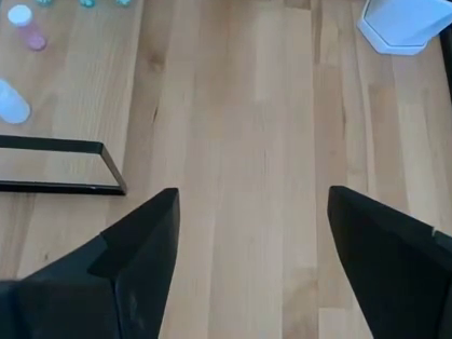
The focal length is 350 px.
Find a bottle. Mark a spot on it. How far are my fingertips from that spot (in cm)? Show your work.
Where the fingertips would meet: pixel (257, 201), depth ≈ 10.9 cm
Bottle: pixel (22, 21), depth ≈ 41.4 cm
Ahead = object depth - fingertip depth = 41.4 - 10.9 = 30.5 cm
Right of the fingertips ≈ -25.3 cm
Down from the fingertips ≈ -16.4 cm
Straight-line distance = √(ahead² + right² + down²) = √(30.5² + (-25.3)² + (-16.4)²) = 42.9 cm
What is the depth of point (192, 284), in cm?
43.9
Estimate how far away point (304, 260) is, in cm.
46.6
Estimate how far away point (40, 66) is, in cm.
46.4
